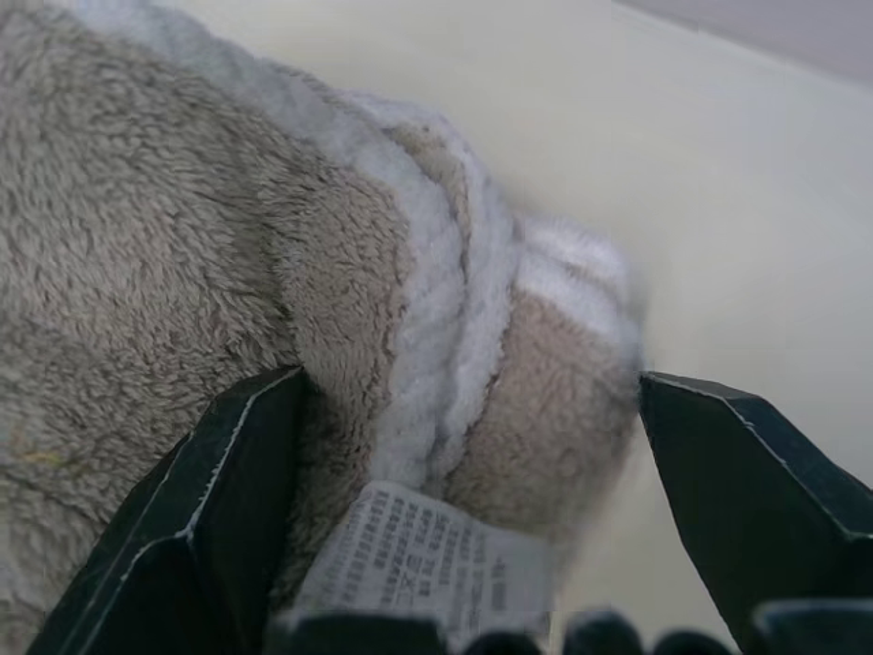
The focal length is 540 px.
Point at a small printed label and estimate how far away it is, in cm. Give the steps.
Position in the image: (430, 560)
Edge pixels: (323, 550), (552, 588)
Apparent size = √((552 - 323)² + (588 - 550)²) = 232 px
Physical size ≈ 3.3 cm
Distance from the camera = focal length · physical size / apparent size = 540 · 3.3 / 232 = 7.7 cm
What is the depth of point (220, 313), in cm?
9.0
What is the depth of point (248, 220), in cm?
9.0
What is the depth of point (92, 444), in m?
0.082
